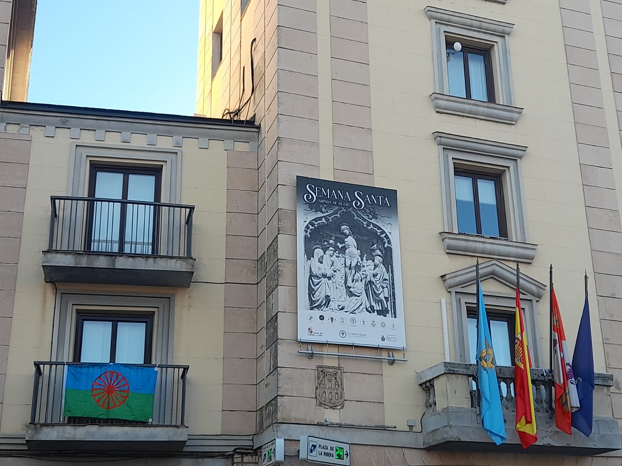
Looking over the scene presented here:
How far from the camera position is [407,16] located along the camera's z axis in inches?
802

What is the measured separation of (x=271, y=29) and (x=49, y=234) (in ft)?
20.5

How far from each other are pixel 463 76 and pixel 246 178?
553 cm

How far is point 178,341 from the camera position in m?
17.6

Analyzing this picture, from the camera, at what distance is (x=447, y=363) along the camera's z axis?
16.3 m

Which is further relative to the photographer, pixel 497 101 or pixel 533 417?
pixel 497 101

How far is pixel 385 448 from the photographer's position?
1638cm

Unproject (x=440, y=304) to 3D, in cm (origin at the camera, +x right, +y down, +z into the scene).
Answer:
(250, 139, 1790)

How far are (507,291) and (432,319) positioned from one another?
1.86m

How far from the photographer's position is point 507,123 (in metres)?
20.1

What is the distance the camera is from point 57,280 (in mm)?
17434

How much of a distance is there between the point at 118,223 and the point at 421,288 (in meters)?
6.04

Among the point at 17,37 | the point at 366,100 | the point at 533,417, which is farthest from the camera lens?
the point at 17,37

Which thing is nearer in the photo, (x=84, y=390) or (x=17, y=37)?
(x=84, y=390)

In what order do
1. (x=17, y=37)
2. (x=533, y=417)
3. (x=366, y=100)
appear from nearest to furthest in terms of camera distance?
(x=533, y=417) → (x=366, y=100) → (x=17, y=37)

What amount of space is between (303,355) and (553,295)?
4.85m

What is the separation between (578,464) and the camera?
17.4 meters

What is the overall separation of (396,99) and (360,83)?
82 cm

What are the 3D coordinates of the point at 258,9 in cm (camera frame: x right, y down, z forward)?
(-117, -505, 2089)

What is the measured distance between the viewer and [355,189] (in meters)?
18.1

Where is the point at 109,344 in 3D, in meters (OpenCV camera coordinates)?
(-3.81, 2.11, 17.54)

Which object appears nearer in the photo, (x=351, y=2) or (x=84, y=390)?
(x=84, y=390)

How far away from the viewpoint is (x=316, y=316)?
16.9 m
